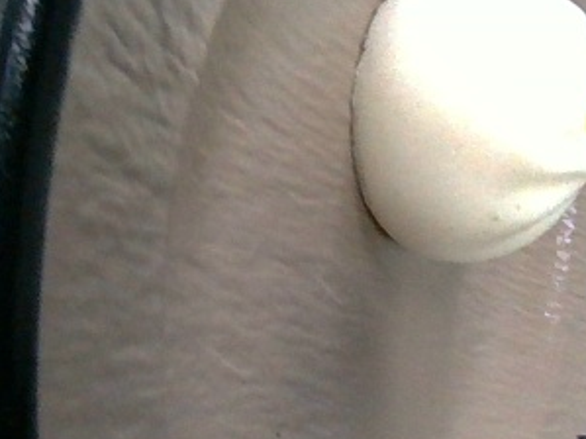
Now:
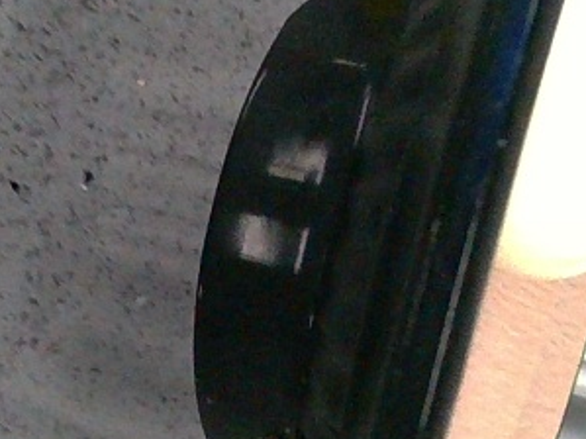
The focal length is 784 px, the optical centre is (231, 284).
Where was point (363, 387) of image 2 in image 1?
on the gripper
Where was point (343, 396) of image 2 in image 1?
on the gripper
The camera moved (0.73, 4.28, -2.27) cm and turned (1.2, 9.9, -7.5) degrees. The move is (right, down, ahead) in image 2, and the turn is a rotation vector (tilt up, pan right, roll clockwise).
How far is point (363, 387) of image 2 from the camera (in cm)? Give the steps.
Match in image 1: it moves with the camera, so can't triangulate
Depth: about 6.8 cm
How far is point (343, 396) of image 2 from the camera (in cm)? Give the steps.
Match in image 1: it moves with the camera, so can't triangulate
Depth: about 7.4 cm
